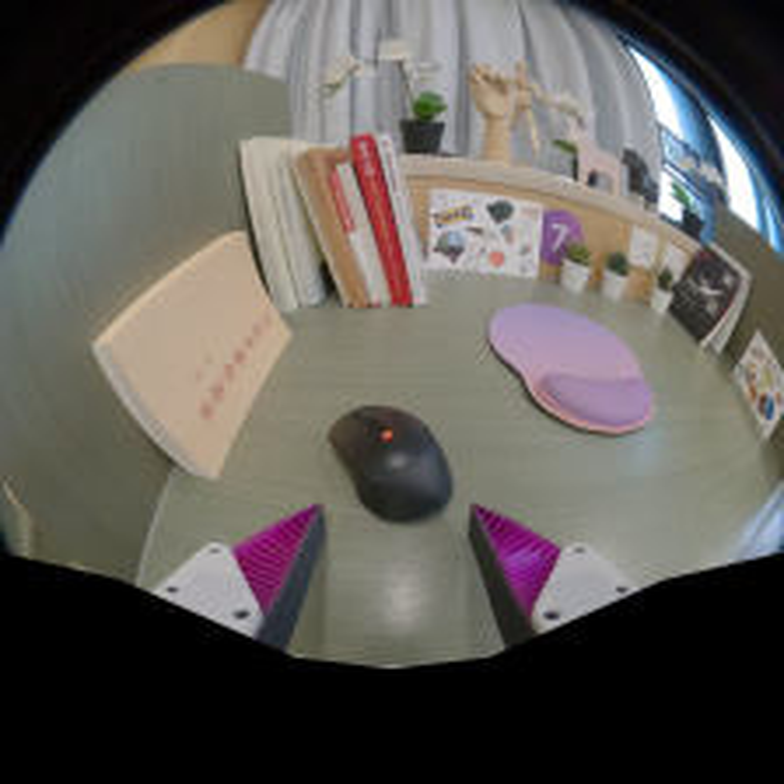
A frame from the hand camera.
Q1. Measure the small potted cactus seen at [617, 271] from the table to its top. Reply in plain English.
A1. It stands 8.9cm high.

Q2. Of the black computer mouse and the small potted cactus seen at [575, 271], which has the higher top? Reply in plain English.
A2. The small potted cactus is taller.

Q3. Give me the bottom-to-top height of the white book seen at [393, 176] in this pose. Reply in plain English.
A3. Its top is 22.4cm up.

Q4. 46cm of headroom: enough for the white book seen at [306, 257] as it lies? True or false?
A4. True

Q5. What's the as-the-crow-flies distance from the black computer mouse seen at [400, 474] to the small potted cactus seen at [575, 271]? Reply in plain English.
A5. 50.2cm

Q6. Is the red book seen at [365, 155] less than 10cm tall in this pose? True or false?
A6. False

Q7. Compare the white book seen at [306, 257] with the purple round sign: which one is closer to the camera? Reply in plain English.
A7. Looks like the white book.

